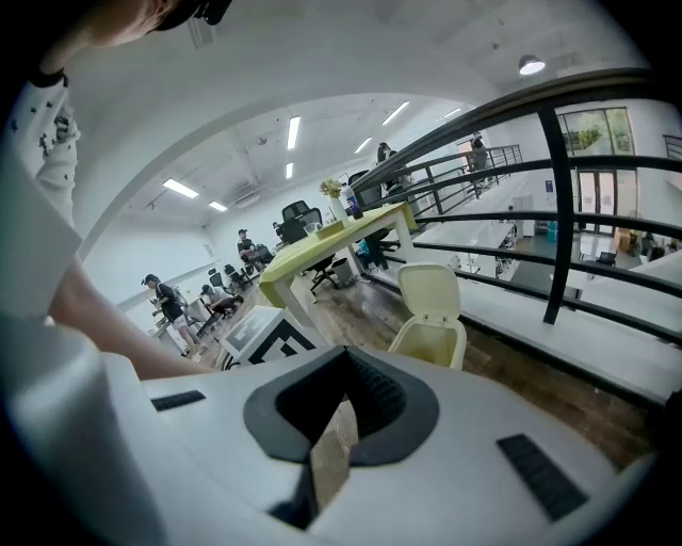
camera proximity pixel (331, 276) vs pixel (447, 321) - pixel (447, 321)
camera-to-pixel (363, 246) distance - 1.93 metres
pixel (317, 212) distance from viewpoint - 1.85 metres
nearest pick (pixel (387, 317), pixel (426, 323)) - pixel (426, 323)
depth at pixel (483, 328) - 0.69 metres
